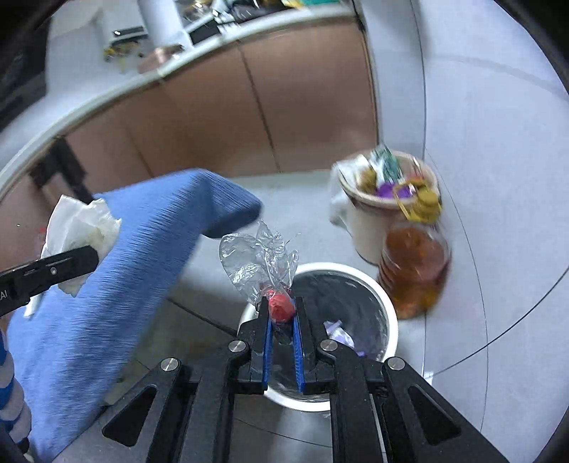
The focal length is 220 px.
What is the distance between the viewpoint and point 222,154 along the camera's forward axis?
3.236 feet

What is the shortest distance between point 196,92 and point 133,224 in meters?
0.840

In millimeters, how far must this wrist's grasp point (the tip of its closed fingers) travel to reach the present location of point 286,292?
16

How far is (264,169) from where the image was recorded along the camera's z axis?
1003 mm

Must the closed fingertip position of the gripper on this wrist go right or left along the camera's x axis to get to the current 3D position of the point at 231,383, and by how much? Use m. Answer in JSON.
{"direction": "left", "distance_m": 0.017}

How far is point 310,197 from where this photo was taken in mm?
958

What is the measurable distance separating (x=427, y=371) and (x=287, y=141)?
0.941 metres

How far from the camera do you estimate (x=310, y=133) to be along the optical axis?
79.2 cm

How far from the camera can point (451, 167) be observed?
1.122ft

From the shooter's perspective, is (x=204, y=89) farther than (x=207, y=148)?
No

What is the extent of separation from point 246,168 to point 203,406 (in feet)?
3.541

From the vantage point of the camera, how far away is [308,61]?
1.837 ft

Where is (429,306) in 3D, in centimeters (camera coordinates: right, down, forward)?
(38.3, 15.1, 45.6)

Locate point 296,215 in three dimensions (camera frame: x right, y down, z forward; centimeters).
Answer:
(6.5, -13.3, 89.5)

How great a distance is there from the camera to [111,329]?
0.170m

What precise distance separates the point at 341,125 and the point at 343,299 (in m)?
0.663

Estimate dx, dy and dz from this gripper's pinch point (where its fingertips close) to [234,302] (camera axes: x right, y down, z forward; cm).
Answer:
(-14.7, 13.6, 53.9)

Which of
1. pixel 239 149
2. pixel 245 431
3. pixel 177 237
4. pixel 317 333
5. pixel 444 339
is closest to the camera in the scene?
pixel 317 333

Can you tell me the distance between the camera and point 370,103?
619 mm

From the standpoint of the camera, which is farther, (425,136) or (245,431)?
(425,136)

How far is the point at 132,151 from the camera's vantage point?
0.686 meters

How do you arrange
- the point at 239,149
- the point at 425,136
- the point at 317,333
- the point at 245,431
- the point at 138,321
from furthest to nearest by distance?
the point at 239,149 > the point at 425,136 > the point at 245,431 > the point at 138,321 > the point at 317,333

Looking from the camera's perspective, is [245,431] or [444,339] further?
[245,431]

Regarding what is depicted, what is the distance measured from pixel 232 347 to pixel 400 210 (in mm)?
447

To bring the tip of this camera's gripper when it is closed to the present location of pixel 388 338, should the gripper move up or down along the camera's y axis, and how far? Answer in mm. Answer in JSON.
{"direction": "down", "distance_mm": 93}

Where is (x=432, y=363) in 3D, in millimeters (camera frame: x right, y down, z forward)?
(346, 262, 356)

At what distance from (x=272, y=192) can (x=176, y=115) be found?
2.112ft
